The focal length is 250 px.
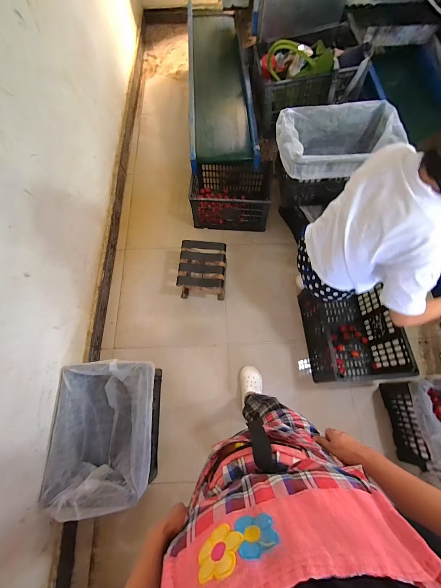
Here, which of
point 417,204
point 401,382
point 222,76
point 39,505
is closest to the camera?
point 417,204

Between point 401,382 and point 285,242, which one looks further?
point 285,242

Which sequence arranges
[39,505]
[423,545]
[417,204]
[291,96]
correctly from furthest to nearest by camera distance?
[291,96]
[39,505]
[417,204]
[423,545]

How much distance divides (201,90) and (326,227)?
1.51 metres

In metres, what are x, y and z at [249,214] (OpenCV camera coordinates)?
(0.160, -0.438, 1.394)

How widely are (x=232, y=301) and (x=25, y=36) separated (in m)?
1.26

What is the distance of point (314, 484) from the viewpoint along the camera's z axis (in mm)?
264

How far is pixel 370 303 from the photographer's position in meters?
1.19

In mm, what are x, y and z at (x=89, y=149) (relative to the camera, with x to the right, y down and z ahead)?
(-636, -702, 1229)

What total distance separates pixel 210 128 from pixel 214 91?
61.5cm

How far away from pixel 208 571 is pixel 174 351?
1.11m

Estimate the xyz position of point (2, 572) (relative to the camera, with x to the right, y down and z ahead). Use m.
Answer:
(-0.580, 0.740, 0.672)

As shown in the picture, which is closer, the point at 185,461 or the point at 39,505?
the point at 39,505

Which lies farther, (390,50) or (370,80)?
(390,50)

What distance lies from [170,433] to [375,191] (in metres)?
1.23

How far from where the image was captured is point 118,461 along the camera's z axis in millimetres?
1039

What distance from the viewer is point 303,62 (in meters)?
1.04

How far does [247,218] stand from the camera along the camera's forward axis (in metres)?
1.42

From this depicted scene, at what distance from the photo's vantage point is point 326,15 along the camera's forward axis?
1.09 m

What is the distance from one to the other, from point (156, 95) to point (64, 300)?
1.75m

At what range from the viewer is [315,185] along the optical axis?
112.7cm

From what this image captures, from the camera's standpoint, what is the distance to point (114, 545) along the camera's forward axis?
930 mm

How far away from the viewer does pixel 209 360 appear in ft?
4.26
